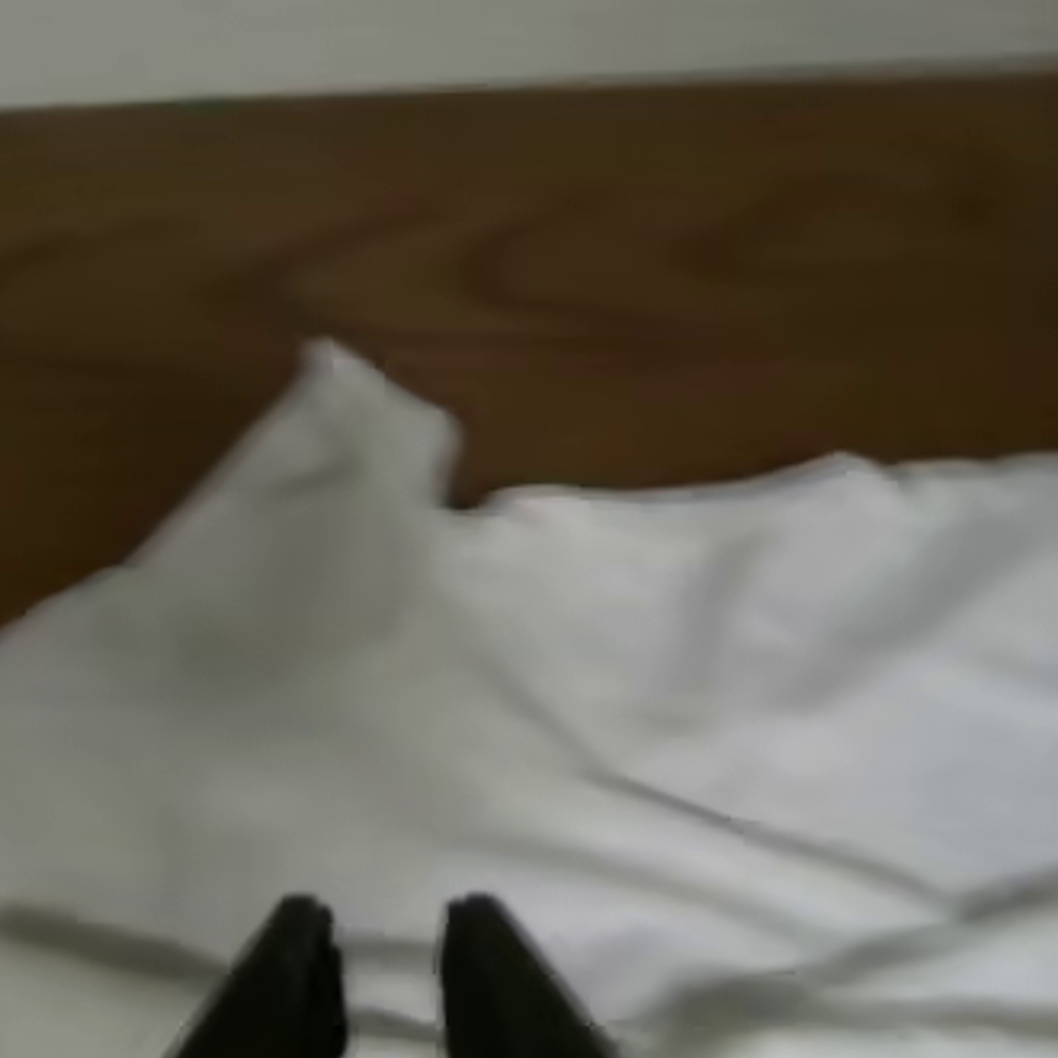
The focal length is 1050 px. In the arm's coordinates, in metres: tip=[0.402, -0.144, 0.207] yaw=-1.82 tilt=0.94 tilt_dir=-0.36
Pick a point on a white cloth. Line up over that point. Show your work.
White cloth: at (902, 751)
Going straight down, the gripper lands at: (266, 1055)
Offset right in the image ≈ 0.204 m
Offset up in the image ≈ 0.095 m
Image right, in the arm's axes = (cos(yaw), sin(yaw)) = (cos(-1.82), sin(-1.82)) = (-0.247, -0.969)
Image up, in the arm's axes = (-sin(yaw), cos(yaw)) = (0.969, -0.247)
Move = offset right × image right + offset up × image up = 0.204 × (-0.247, -0.969) + 0.095 × (0.969, -0.247) = (0.042, -0.221) m
New position = tip + move = (0.402, -0.144) + (0.042, -0.221) = (0.444, -0.365) m
Distance to move = √(0.042² + (-0.221)²) = 0.225 m
Lined up before moving (within 0.02 m)? 0.225 ≥ 0.02, so no
